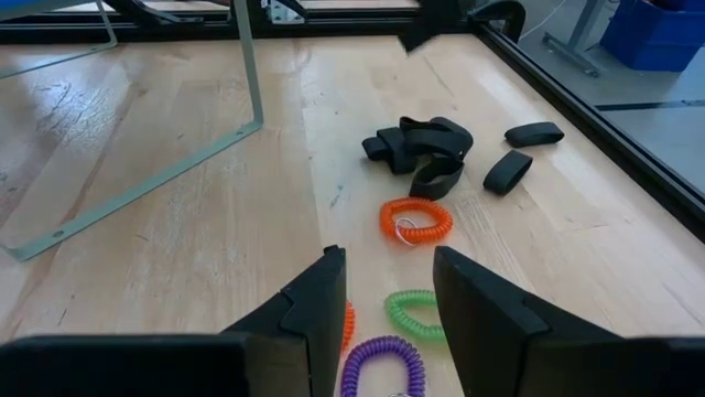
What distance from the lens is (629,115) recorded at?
2.125 meters

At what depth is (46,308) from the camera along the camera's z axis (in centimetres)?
21.8

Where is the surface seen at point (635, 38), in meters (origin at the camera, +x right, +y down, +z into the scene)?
(2.017, -1.172, 2.522)

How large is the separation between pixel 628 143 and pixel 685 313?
0.177 meters

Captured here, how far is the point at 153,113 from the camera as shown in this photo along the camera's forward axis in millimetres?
381

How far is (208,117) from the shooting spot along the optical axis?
1.244 feet

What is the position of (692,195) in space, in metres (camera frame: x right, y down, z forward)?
(0.284, -0.005, 0.295)

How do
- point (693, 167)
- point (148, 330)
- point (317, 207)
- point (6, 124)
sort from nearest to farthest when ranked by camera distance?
point (148, 330) < point (317, 207) < point (6, 124) < point (693, 167)

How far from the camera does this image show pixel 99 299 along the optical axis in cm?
22.4

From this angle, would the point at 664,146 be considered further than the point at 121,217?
Yes

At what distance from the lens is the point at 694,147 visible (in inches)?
75.23

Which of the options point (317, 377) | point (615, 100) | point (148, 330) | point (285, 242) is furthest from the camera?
point (615, 100)

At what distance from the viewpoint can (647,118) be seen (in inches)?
83.16

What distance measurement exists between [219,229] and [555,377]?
0.839 feet

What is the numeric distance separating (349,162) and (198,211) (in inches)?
5.44

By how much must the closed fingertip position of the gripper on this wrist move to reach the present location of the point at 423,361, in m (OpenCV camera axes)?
(0.030, 0.075, 0.098)

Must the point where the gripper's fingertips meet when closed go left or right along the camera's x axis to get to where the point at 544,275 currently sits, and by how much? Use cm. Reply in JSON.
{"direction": "right", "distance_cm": 12.6}

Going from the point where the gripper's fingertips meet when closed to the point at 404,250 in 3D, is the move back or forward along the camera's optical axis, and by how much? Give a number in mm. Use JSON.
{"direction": "forward", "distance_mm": 155}

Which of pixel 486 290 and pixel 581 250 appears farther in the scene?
pixel 581 250

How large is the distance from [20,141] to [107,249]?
0.188m

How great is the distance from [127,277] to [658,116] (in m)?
2.807

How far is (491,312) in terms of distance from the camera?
0.069 meters

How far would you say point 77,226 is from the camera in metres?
0.264

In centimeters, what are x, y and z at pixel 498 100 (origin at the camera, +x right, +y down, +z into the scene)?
(17.6, -12.3, 43.2)

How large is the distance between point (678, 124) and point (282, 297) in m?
2.820

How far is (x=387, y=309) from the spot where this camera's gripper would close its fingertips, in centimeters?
12.9

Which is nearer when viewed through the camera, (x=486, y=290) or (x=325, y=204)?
(x=486, y=290)
